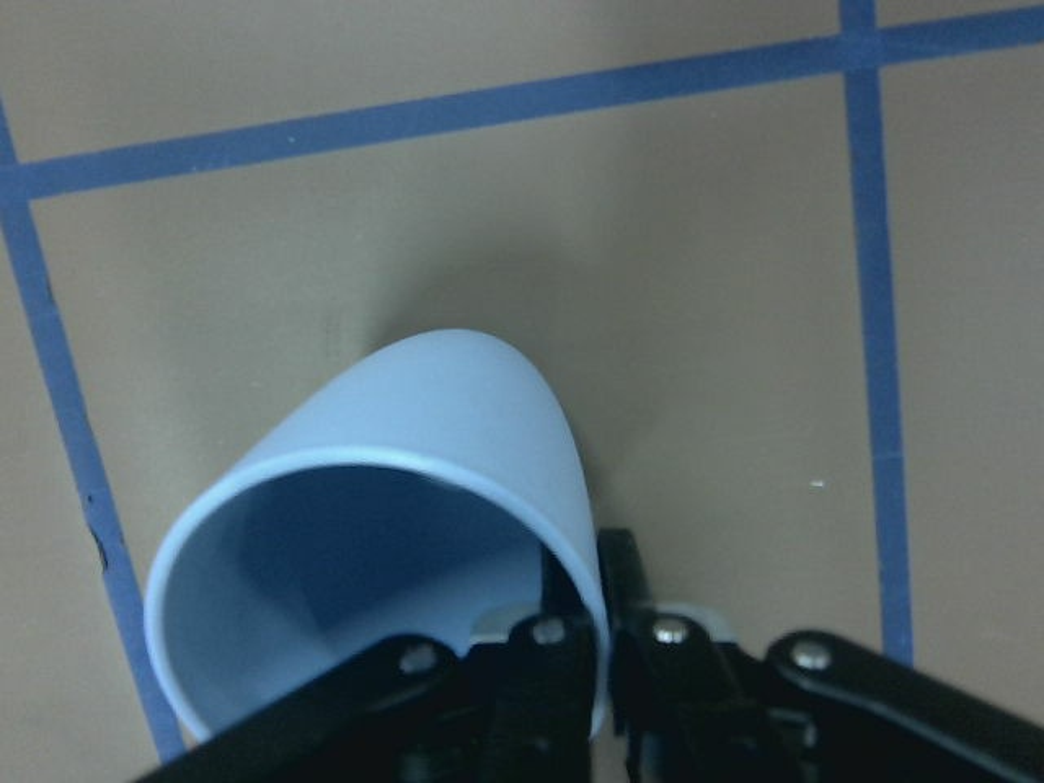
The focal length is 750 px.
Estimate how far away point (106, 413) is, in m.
0.215
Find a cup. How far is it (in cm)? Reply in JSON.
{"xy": [400, 509], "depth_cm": 21.1}
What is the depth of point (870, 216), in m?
0.211
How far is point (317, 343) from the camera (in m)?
0.212
